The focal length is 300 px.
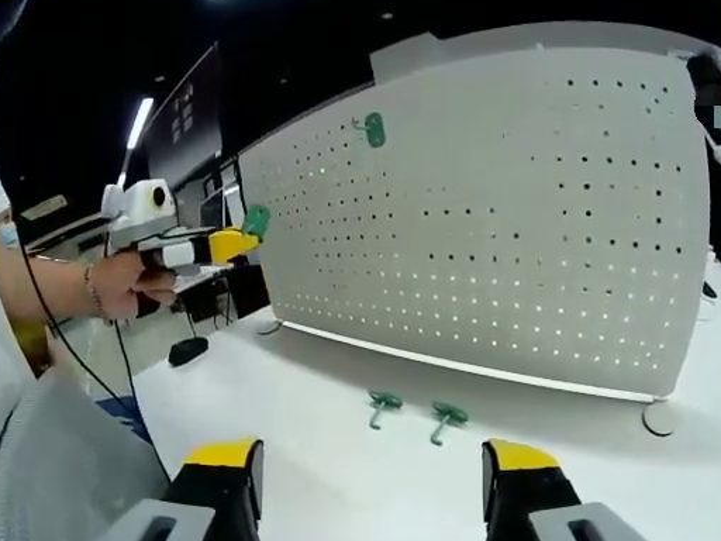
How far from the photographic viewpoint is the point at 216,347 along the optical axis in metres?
0.573

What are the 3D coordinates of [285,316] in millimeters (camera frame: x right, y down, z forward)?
(-159, 95, 610)

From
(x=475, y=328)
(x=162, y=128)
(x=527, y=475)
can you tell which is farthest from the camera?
(x=162, y=128)

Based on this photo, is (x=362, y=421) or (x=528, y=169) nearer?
(x=528, y=169)

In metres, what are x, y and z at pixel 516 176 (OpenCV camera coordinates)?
(0.152, -0.097, 0.257)

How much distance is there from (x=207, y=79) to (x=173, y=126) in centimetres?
24.9

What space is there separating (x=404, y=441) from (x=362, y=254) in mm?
253

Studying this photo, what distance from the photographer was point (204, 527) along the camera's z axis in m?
0.043

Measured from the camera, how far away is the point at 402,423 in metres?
0.292

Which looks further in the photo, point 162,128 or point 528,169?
point 162,128

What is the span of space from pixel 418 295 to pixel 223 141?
0.611m

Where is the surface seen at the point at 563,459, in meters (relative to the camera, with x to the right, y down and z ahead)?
(0.188, 0.168, 0.184)

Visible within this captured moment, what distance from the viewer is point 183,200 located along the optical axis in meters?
3.961

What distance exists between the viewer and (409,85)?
29.4 cm

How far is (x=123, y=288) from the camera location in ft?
0.822

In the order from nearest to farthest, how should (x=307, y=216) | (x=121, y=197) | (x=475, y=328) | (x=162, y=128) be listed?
(x=121, y=197), (x=475, y=328), (x=307, y=216), (x=162, y=128)

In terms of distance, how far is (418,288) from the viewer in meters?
0.375

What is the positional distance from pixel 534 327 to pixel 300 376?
1.075 feet

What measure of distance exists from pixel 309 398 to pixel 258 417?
74mm

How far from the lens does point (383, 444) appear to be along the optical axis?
0.266 meters

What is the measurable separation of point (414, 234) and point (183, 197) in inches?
187.83

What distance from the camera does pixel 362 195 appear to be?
387 millimetres

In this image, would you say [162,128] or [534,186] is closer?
[534,186]
